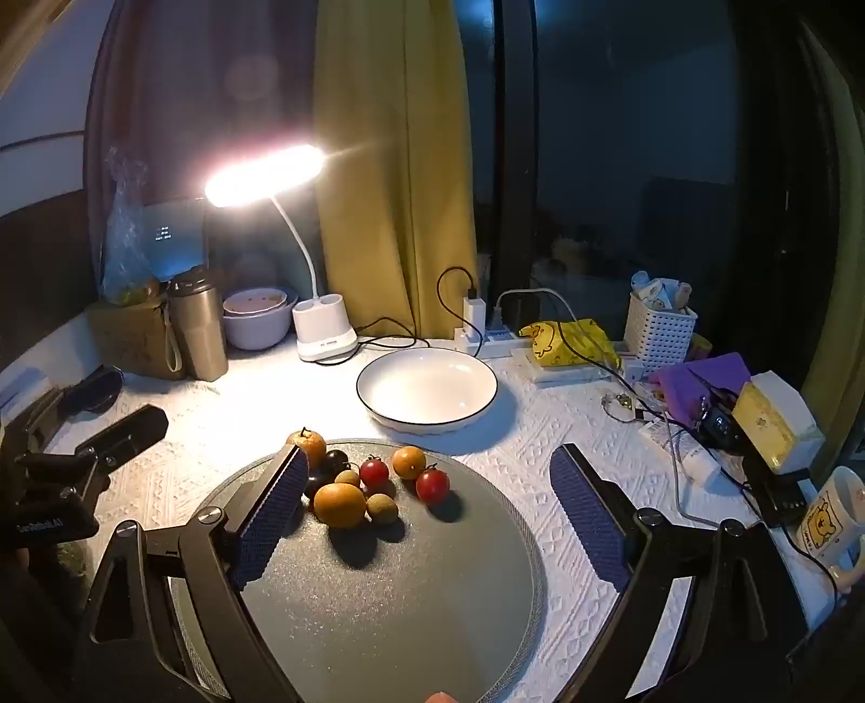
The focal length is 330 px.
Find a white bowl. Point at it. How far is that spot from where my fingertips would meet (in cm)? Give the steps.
Where the fingertips would meet: pixel (431, 445), depth ≈ 12.9 cm
White bowl: pixel (419, 391), depth ≈ 44.1 cm
Forward = object depth − fingertip depth = 44.1 − 12.9 = 31.2 cm
Right of the fingertips ≈ -1.4 cm
Down from the fingertips ≈ 1.4 cm
Total distance = √(forward² + right² + down²) = √(31.2² + (-1.4)² + 1.4²) = 31.3 cm
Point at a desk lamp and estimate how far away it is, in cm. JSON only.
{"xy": [323, 328], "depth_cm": 54.4}
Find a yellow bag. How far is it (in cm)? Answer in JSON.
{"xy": [551, 352], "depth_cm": 44.9}
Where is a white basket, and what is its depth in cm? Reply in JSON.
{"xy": [656, 335], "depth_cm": 42.3}
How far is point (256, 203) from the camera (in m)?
0.52
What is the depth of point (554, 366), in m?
0.46
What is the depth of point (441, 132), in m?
0.40
